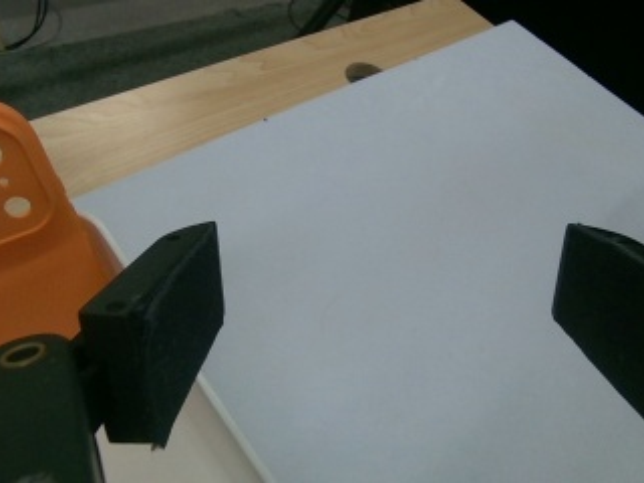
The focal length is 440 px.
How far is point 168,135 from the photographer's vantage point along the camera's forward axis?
0.37 m

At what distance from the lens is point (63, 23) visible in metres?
1.42

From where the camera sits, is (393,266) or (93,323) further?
(393,266)

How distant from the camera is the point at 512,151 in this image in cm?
41.3

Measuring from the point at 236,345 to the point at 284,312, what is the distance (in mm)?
36

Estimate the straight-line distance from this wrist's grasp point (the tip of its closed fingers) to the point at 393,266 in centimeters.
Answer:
21.1

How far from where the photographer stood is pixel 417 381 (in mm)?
274

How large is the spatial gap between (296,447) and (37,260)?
0.522 feet

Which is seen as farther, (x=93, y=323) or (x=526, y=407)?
(x=526, y=407)

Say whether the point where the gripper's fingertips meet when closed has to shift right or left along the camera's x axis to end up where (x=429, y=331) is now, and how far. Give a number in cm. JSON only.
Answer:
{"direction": "right", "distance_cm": 5.8}

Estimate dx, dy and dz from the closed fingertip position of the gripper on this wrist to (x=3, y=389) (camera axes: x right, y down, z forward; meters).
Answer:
(-0.058, 0.018, -0.051)

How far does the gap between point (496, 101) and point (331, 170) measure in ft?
0.72

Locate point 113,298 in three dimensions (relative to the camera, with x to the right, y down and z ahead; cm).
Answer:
(-3.3, 0.9, 7.1)

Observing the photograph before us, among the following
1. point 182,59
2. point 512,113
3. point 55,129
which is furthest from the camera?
point 182,59

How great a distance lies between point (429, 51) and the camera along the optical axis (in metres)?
0.52

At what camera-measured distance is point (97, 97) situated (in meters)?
1.27

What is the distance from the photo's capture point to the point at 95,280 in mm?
192

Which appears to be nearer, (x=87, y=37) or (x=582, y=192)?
(x=582, y=192)

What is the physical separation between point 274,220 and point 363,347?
0.11m

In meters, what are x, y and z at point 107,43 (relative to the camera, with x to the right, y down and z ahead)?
(-0.671, -0.623, 1.401)

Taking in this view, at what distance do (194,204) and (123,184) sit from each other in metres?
0.05

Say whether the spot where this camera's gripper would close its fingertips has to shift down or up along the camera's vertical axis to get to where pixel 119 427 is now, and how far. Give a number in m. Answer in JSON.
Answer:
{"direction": "down", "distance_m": 0.028}

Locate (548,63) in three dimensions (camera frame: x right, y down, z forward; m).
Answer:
(0.275, -0.216, 0.514)

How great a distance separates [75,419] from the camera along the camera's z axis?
5.4cm

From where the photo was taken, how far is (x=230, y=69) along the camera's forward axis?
43.2cm

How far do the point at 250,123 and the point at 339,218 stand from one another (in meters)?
0.13

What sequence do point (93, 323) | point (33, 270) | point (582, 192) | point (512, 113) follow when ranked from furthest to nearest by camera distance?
point (512, 113), point (582, 192), point (33, 270), point (93, 323)
